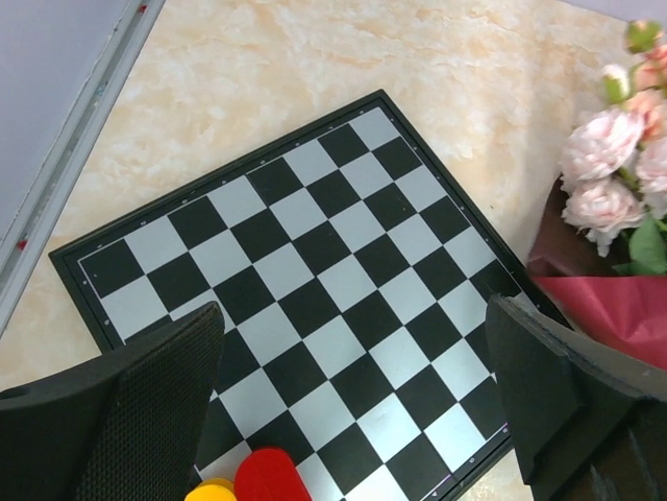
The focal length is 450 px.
The along-axis distance from the fingertips to the bouquet at (643, 258) works out to 15.2 centimeters.
To line up with the bouquet at (643, 258), the gripper must shift right.
